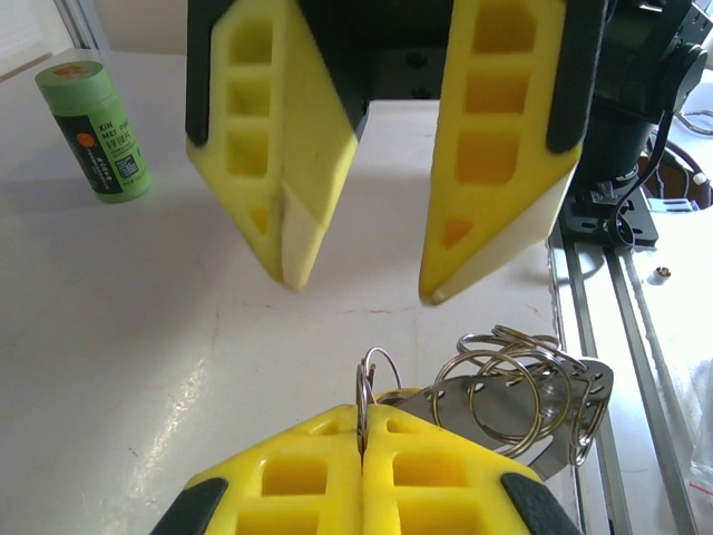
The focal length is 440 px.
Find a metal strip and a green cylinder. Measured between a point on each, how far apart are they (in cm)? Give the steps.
Metal strip: pixel (662, 439), depth ≈ 23.1 cm
Green cylinder: pixel (78, 89), depth ≈ 32.4 cm
Gap across the image ≈ 43.4 cm
Depth gap = 32.4 − 23.1 = 9.3 cm
Distance = √(gap across the image² + depth gap²) = √(43.4² + 9.3²) = 44.4 cm
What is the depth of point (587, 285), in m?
0.31
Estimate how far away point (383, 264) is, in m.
0.33
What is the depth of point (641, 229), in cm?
34.2
